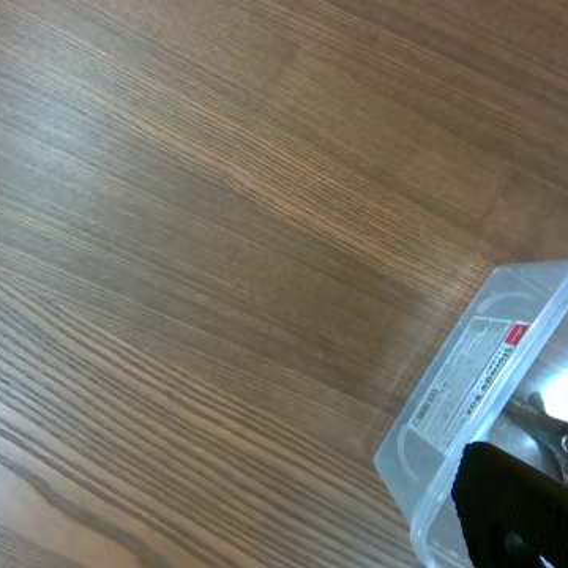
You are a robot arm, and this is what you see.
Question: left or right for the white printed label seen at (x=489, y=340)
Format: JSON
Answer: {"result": "right"}

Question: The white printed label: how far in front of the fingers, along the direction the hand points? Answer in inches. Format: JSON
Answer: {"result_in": 6.7}

